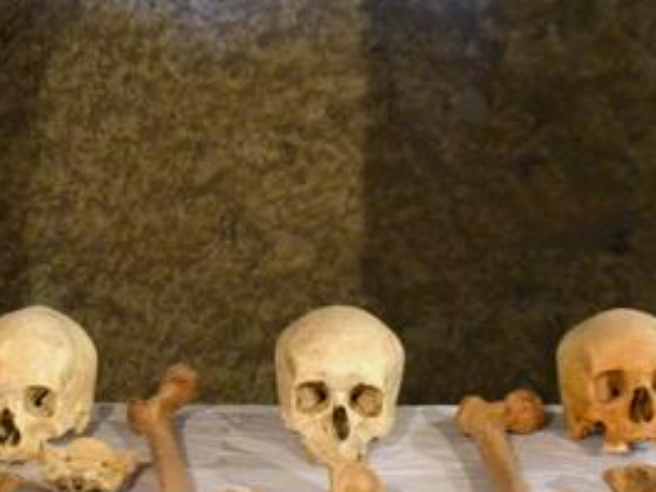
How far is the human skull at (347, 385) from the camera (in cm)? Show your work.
Opposite edges: (330, 305), (330, 466)
True span ≈ 22.0 cm
Apparent span = 466 - 305 = 161 px
Focal length ≈ 1400 px
Distance from the camera = focal length · true span / apparent span = 1400 · 22.0 / 161 = 191.3 cm
